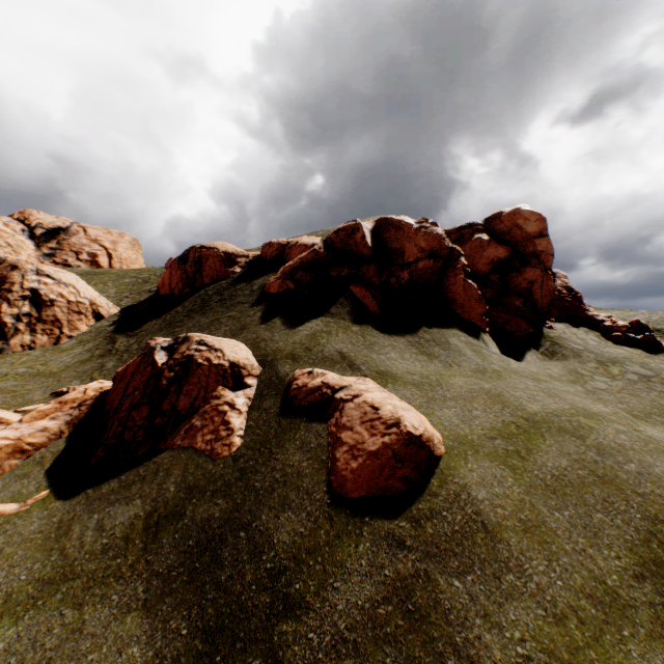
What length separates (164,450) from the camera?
31.9 feet

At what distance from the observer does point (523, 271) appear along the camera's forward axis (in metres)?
22.6

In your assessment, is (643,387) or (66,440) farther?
(643,387)

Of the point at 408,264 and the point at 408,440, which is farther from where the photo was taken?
the point at 408,264

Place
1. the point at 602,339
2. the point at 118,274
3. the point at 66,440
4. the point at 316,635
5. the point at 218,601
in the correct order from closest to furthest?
the point at 316,635 → the point at 218,601 → the point at 66,440 → the point at 602,339 → the point at 118,274

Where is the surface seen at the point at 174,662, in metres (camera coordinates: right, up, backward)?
(-2.63, -5.53, -5.55)

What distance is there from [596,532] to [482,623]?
138 inches

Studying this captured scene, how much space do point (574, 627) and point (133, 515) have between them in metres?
9.19

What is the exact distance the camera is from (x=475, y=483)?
7.15m

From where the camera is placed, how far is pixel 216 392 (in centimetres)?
1074

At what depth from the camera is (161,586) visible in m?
6.64

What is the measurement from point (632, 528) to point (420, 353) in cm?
754

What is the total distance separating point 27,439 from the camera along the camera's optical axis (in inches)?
421

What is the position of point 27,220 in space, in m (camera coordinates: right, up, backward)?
(-42.08, 15.41, -45.88)

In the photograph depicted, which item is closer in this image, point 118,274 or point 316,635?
point 316,635

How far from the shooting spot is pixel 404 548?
618 cm

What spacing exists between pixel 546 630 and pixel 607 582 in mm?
1815

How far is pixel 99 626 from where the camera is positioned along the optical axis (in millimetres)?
6227

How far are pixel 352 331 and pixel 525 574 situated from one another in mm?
8973

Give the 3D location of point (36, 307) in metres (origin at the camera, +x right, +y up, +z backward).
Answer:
(-16.98, 1.40, -19.09)

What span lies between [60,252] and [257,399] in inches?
2056

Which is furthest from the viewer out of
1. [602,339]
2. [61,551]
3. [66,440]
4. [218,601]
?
[602,339]

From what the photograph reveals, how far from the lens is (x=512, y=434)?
909cm
